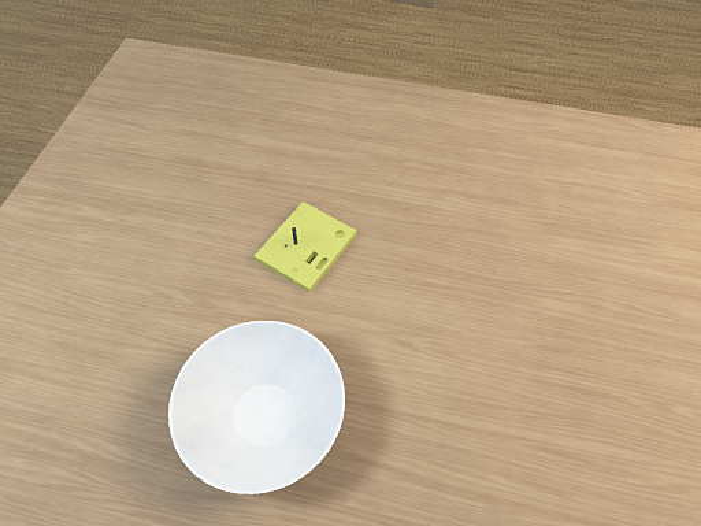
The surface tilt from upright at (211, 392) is 46 deg.
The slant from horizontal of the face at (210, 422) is 44 deg.
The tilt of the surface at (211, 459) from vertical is 44 deg.
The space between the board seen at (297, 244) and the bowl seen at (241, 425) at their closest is 0.105 m.
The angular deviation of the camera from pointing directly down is 32 deg.
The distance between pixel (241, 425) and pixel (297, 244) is 0.294 m.
